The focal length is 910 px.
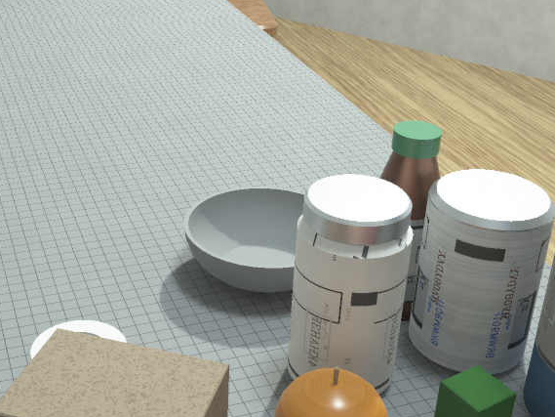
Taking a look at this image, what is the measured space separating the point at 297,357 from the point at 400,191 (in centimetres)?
11.5

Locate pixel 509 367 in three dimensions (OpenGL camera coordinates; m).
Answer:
(0.144, -0.098, -0.568)

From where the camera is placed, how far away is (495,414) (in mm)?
506

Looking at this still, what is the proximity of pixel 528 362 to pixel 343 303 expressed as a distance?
0.512ft

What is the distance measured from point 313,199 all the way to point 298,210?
193mm

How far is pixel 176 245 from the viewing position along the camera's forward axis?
685 millimetres

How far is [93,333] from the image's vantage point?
552 mm

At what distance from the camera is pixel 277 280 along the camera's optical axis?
23.62 inches

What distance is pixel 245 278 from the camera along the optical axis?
1.970 ft

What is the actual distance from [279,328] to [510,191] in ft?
0.565

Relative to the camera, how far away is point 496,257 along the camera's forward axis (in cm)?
52.2

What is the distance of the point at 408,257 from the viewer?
19.91 inches

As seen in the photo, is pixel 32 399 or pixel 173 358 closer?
pixel 32 399

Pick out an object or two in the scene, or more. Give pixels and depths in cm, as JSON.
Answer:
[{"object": "jar", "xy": [350, 277], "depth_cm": 49.0}, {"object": "bowl", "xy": [247, 236], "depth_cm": 68.7}, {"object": "cube", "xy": [474, 407], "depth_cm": 49.7}, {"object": "can", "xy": [479, 270], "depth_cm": 52.8}]

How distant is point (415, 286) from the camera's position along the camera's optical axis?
1.913ft

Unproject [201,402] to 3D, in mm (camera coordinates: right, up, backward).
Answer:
(-35, -90, -422)
